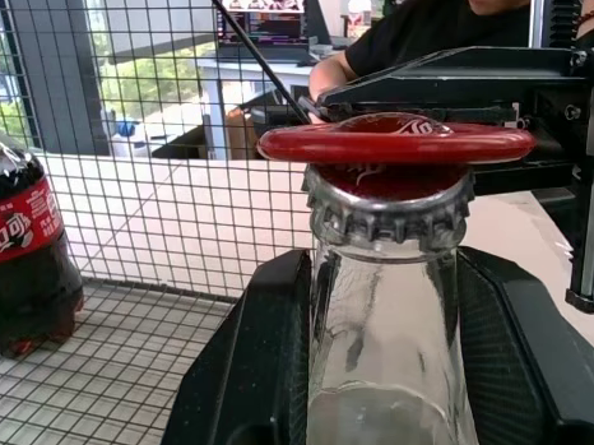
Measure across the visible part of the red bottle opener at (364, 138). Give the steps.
Real span ≈ 4.4 cm
Endpoints: (260, 138), (533, 138)
Span in the image = 533 - 260 = 273 px
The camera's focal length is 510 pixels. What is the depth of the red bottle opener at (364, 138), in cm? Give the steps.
Distance = focal length × real span / span in the image = 510 × 4.4 / 273 = 8.2 cm
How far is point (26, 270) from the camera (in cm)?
26.7
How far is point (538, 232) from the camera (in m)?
0.458
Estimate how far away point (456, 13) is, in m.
0.894
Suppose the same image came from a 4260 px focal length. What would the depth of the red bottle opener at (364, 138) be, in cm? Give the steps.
Distance = focal length × real span / span in the image = 4260 × 4.4 / 273 = 68.7 cm
